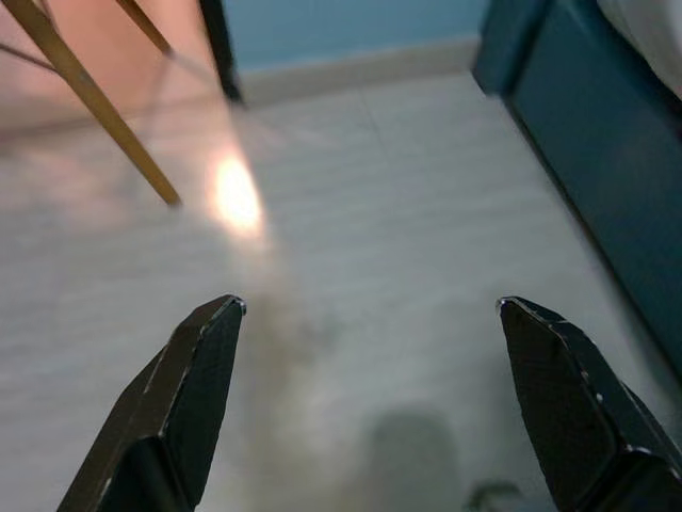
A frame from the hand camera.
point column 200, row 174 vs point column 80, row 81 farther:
point column 200, row 174
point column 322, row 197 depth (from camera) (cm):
75.9
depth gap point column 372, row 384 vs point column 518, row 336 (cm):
47.2
